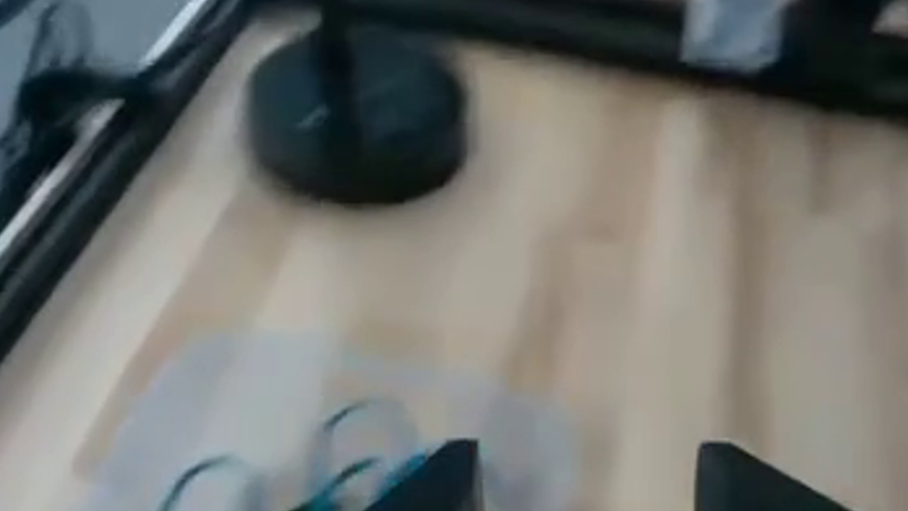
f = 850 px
Check whether the black round-based stand at x=361, y=139 lies right of the TCP.
Options: Yes | No
No
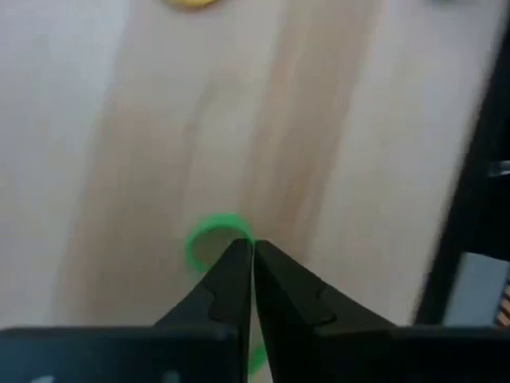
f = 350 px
Check whether the black strip at x=498, y=101 lies right of the TCP.
Options: No | Yes
Yes
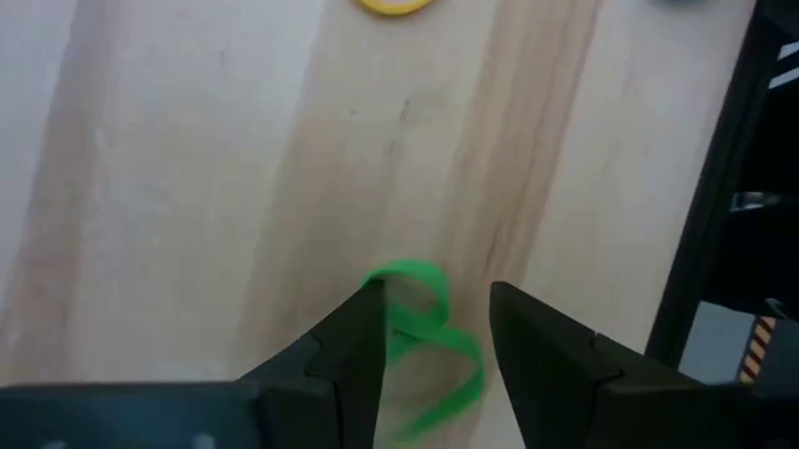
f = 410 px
Check whether the black strip at x=753, y=75 lies right of the TCP.
Options: Yes | No
Yes
